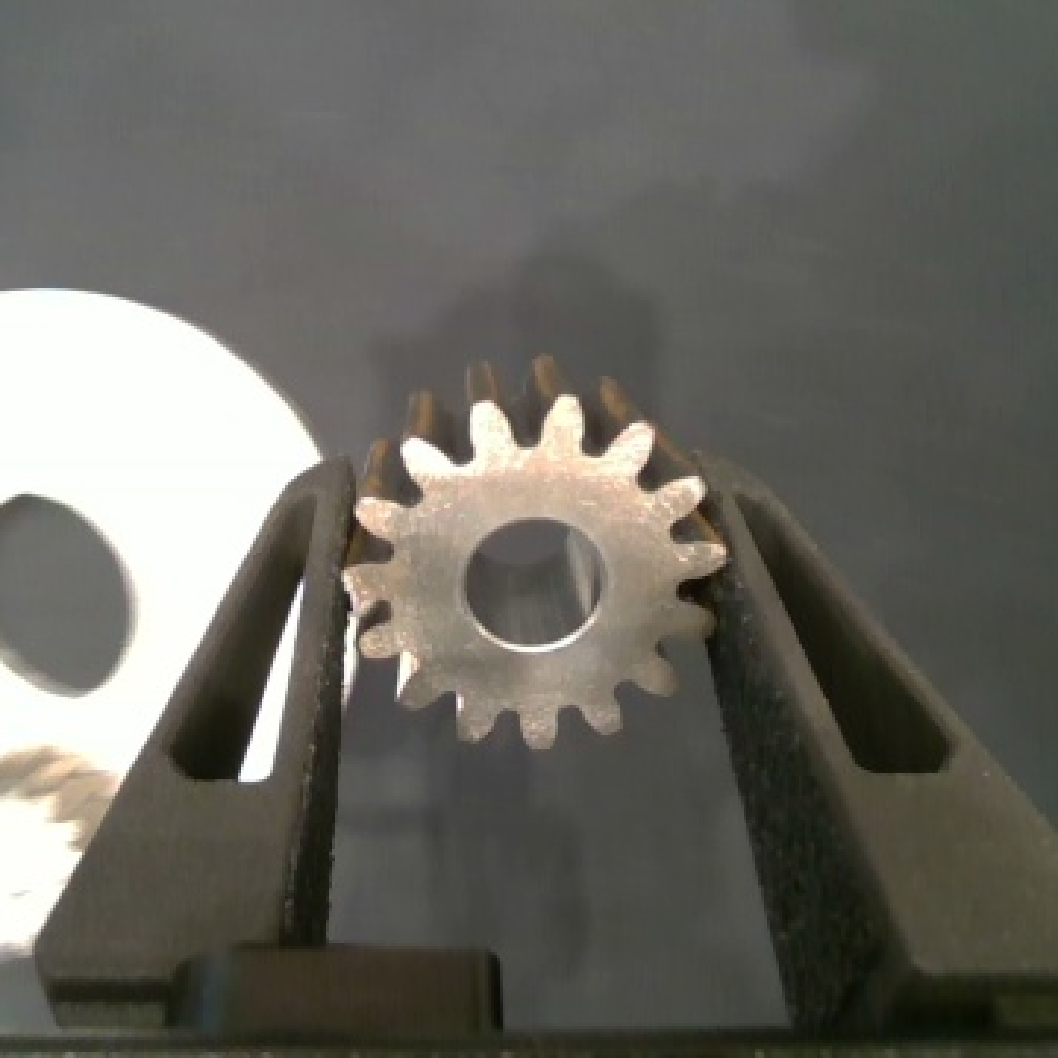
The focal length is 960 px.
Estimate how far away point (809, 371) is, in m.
0.197
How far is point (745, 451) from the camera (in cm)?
20.2
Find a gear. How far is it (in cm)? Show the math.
Location: (489, 648)
Opposite edges: (362, 525), (692, 580)
Apparent size = sqrt((692 - 362)^2 + (580 - 525)^2) = 335 px
Physical size: about 3.6 cm
Depth = focal length * physical size / apparent size = 960 * 3.6 / 335 = 10.3 cm
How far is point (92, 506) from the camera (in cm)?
21.6
